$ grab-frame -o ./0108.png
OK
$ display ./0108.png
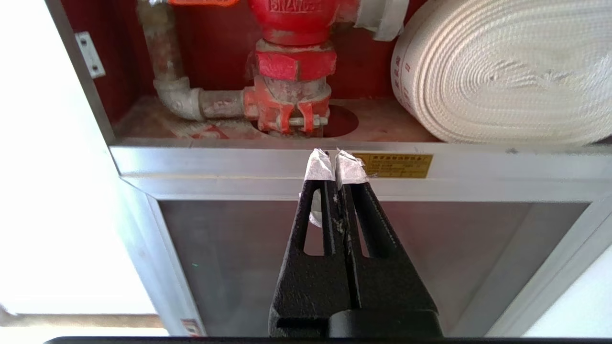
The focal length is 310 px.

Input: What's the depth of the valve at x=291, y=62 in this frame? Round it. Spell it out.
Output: thirty-three centimetres
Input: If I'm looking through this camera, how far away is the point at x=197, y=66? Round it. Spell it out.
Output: forty-five centimetres
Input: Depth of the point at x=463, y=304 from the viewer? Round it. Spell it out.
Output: fifty-five centimetres
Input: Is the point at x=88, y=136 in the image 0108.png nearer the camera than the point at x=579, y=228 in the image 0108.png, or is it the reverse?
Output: the point at x=88, y=136 in the image 0108.png
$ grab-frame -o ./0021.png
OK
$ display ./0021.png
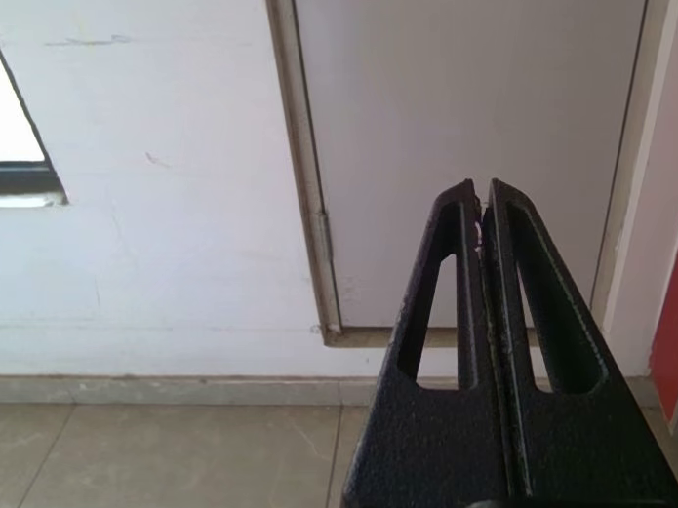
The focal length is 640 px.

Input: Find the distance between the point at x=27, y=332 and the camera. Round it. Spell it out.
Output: one hundred forty-eight centimetres
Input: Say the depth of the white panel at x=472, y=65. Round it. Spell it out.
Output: ninety-six centimetres
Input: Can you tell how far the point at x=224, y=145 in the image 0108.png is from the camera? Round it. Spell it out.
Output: thirty-five centimetres
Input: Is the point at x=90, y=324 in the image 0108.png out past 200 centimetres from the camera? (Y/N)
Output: N
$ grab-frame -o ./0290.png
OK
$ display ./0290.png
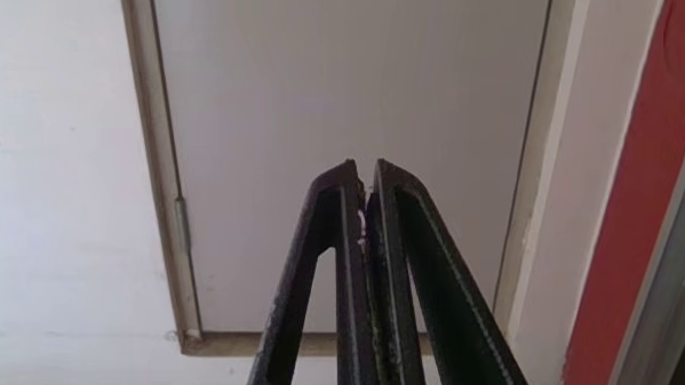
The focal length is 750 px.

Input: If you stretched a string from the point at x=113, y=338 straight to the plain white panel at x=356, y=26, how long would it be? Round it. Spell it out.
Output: seventy-one centimetres
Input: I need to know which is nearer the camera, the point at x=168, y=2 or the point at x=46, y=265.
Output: the point at x=168, y=2
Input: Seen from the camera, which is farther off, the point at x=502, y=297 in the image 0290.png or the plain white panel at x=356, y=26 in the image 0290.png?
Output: the point at x=502, y=297 in the image 0290.png
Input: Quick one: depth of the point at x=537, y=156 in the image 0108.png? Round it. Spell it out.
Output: thirty-five centimetres
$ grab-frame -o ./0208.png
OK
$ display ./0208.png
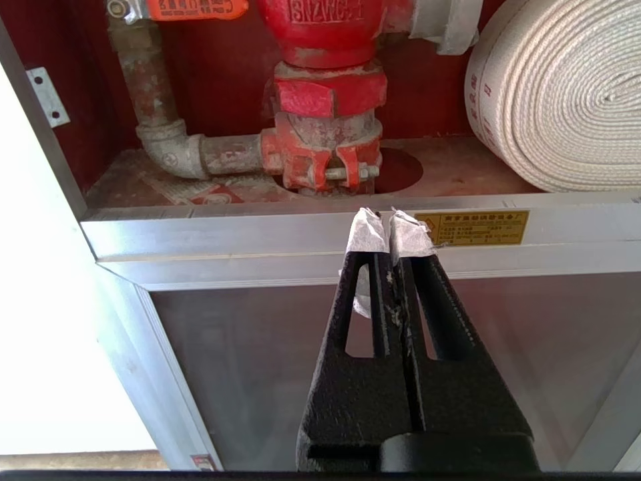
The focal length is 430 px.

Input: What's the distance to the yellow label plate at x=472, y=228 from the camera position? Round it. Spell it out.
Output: thirty-five centimetres
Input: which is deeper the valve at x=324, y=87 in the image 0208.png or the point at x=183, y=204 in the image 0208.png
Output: the point at x=183, y=204 in the image 0208.png
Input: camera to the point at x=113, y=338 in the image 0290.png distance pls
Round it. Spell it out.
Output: one hundred thirty centimetres
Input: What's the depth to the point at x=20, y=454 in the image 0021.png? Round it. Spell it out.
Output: one hundred fifty-one centimetres
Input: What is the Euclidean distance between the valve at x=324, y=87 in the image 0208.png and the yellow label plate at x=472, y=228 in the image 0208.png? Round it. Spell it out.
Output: sixteen centimetres
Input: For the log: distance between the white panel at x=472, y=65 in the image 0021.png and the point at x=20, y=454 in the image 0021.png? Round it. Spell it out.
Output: one hundred twenty-nine centimetres
